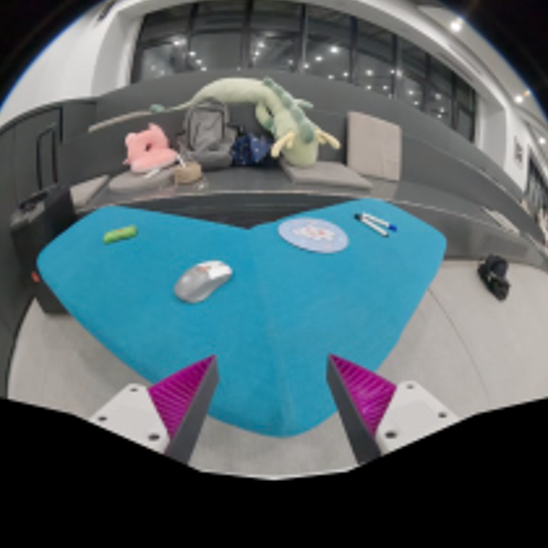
1. Is the distance from the camera to the flat round disc located at (314, 236) smaller than the distance from the camera to the mouse located at (204, 280)? Answer yes or no.
No
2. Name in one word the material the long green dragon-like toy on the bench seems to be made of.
Plush
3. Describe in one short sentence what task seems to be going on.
A two-jawed gripper is held open over a blue table, seemingly about to pick up one of the small items on it.
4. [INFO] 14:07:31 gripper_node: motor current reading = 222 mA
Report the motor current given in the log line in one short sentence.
The motor current reading is 222 mA.
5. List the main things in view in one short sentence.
There is a blue table with a computer mouse, a round mat, pens and a small green object, with plush toys, a backpack and cushions on a bench behind it.
